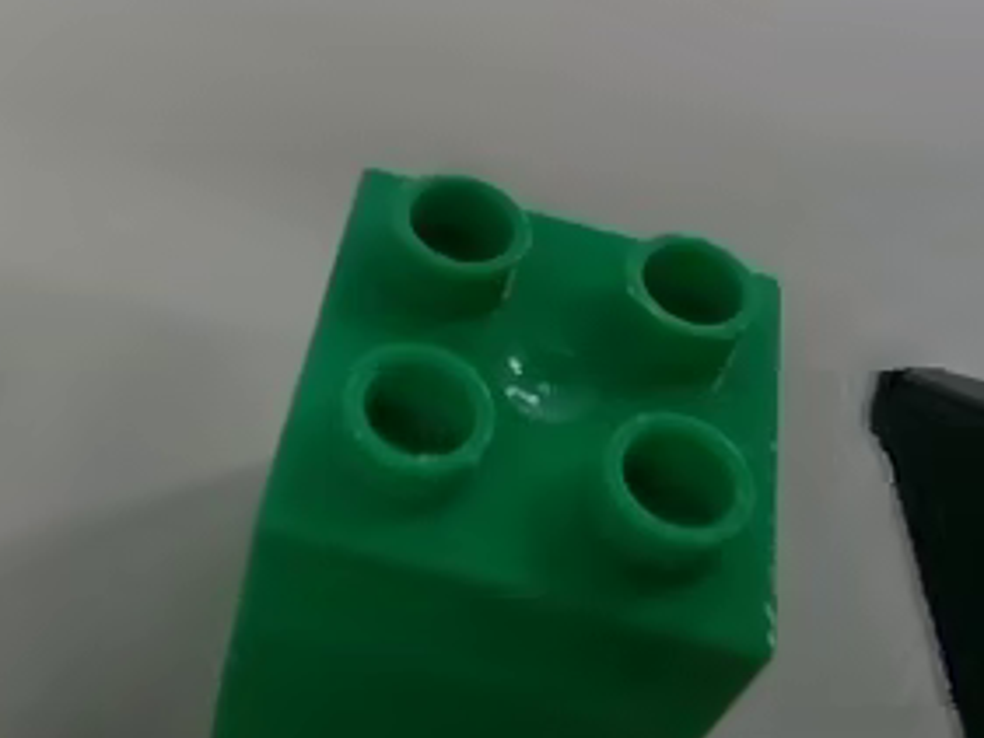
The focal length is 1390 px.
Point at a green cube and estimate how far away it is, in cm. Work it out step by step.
Location: (506, 613)
Endpoints: (282, 446), (772, 590)
Span in the image = sqrt((772 - 282)^2 + (590 - 446)^2) = 511 px
Physical span ≈ 3.0 cm
Depth = focal length * physical span / span in the image = 1390 * 3.0 / 511 = 8.2 cm
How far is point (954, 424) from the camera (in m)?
0.093
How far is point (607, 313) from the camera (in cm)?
9.2
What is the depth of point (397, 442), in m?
0.088
